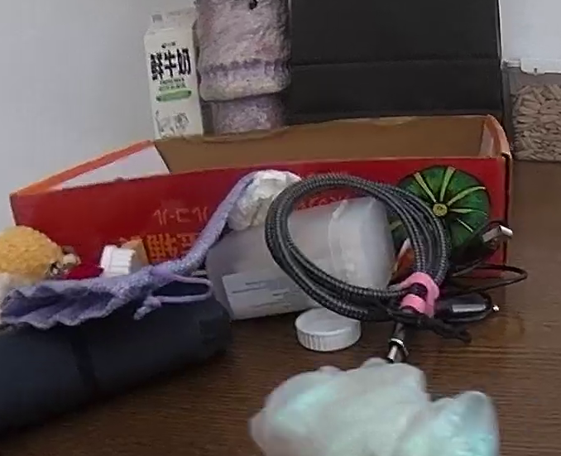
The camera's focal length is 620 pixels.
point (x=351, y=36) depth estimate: 0.736 m
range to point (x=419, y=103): 0.721 m
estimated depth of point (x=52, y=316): 0.251 m
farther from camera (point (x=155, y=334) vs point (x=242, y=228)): Point (x=242, y=228)
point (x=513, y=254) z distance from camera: 0.376 m
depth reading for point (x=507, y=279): 0.337 m
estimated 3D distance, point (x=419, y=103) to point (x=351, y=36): 0.120 m
